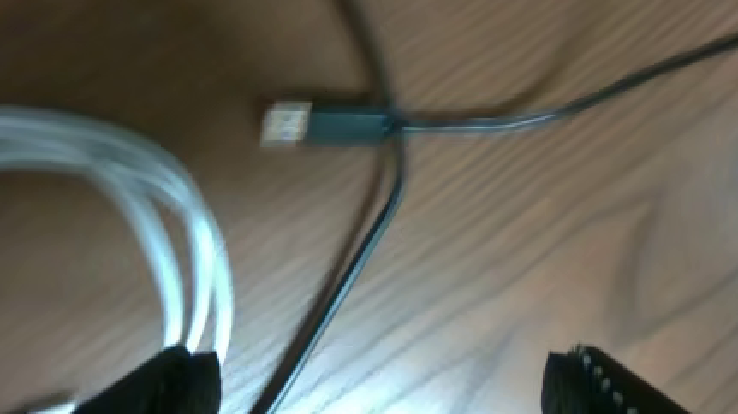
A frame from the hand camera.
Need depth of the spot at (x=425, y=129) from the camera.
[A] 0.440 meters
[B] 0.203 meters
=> [B]
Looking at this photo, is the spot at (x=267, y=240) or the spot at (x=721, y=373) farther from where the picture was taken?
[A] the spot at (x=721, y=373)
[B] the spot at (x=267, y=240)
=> [A]
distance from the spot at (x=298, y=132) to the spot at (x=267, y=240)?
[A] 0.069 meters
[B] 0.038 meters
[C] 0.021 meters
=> [B]
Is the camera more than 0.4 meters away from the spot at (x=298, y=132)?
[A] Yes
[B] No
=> [B]
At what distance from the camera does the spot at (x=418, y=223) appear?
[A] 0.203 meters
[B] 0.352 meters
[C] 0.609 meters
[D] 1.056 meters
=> [A]
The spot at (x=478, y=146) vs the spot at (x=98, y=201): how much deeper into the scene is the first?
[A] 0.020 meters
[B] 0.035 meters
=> [B]
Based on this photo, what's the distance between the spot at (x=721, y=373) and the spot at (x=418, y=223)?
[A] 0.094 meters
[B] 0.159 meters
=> [B]
